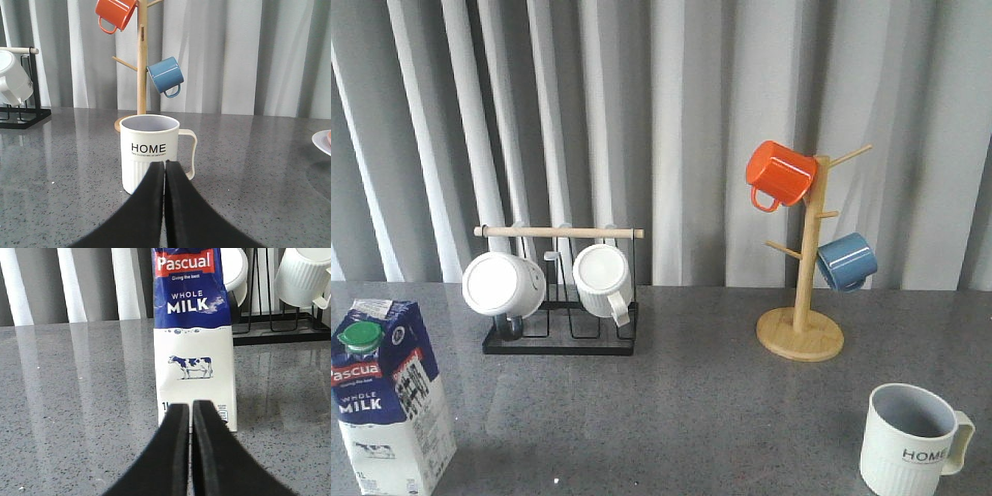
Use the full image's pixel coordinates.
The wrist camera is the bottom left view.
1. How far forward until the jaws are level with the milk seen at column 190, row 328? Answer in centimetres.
~19.6 centimetres
